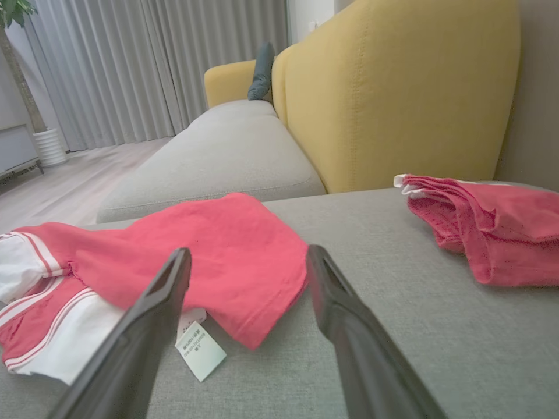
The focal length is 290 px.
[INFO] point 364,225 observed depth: 13.8 in
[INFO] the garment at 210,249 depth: 11.5 in
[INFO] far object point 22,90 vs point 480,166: Point 22,90
